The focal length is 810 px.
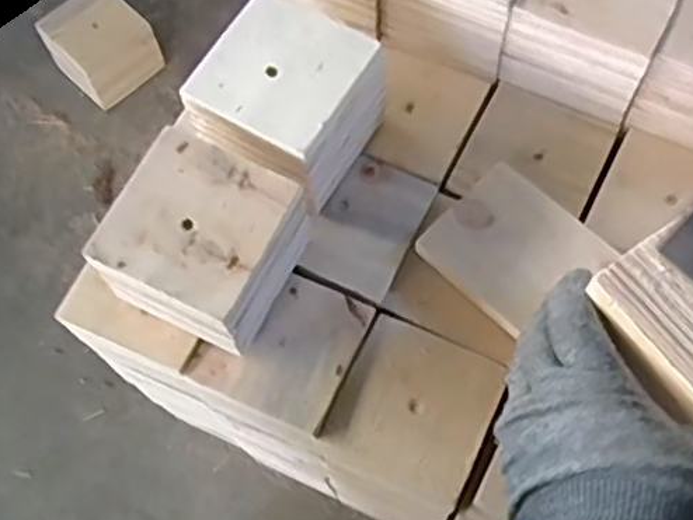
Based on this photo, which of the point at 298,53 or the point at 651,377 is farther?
the point at 298,53

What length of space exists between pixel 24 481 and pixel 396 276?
0.499 metres

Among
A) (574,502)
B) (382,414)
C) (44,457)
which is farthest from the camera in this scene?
(44,457)

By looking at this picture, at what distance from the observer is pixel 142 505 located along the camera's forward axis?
794 mm

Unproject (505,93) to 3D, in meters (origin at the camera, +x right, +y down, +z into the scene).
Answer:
(0.113, -0.119, 0.575)

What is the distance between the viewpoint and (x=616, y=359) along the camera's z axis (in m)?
0.396

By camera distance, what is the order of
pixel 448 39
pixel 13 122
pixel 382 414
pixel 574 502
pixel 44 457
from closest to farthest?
pixel 574 502 → pixel 382 414 → pixel 448 39 → pixel 44 457 → pixel 13 122

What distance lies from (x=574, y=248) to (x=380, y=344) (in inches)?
5.38

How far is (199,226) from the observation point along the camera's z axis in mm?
457

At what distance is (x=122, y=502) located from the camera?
81.9cm

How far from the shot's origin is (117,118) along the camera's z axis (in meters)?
0.959

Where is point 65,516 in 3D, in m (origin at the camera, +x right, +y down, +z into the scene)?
(-0.276, 0.252, 0.802)

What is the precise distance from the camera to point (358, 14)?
0.581 m

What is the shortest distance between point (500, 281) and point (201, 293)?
185 millimetres

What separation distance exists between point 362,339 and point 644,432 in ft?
0.627

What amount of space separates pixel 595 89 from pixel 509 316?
166mm

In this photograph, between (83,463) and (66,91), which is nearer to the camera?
(83,463)

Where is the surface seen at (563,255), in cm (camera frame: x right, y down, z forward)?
(13.7, -0.3, 50.8)

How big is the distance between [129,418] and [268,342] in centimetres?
36.2

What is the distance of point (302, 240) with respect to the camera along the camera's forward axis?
20.42 inches

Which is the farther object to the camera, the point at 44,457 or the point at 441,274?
the point at 44,457

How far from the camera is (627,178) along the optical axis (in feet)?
1.771

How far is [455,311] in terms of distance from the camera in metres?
0.514
